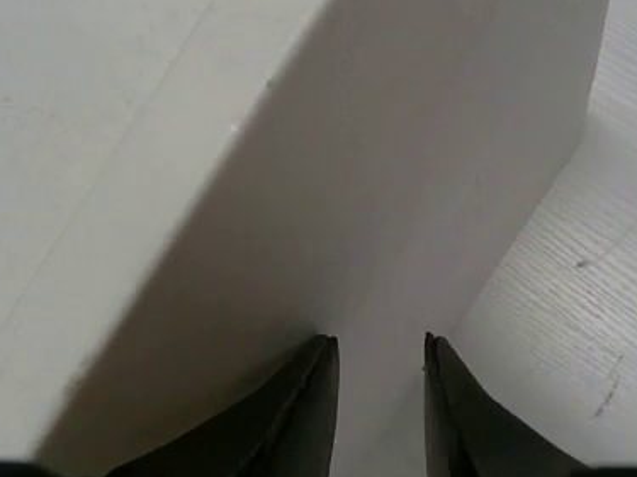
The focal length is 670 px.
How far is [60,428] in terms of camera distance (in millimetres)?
82

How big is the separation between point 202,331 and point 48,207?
0.152ft

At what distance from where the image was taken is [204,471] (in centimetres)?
7.7

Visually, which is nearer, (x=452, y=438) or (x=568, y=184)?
(x=452, y=438)

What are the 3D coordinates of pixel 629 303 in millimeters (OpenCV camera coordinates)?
(153, 32, 311)

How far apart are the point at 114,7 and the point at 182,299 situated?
6.5 centimetres

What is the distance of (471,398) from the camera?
0.104m

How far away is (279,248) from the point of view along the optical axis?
105mm

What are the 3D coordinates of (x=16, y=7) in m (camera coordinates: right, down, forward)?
(-0.056, -0.043, 0.134)

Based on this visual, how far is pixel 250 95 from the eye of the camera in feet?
0.266

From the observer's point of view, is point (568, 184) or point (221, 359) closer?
point (221, 359)

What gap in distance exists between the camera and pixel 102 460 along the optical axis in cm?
9.2

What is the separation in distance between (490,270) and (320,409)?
0.683ft

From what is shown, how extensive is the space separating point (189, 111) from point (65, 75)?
5.7cm

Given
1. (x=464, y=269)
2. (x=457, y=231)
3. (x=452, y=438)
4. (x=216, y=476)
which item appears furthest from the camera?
(x=464, y=269)

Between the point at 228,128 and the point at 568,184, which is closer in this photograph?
the point at 228,128

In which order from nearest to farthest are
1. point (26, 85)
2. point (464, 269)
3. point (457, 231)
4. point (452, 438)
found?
point (452, 438), point (26, 85), point (457, 231), point (464, 269)

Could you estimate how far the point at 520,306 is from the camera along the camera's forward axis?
12.89 inches

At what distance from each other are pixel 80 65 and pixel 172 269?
6.2 cm

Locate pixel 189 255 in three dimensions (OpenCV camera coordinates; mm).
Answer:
(-16, 2, 85)

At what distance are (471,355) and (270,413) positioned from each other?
0.249 m

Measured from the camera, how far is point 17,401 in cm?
8.2

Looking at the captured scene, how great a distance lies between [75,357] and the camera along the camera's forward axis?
0.081 m
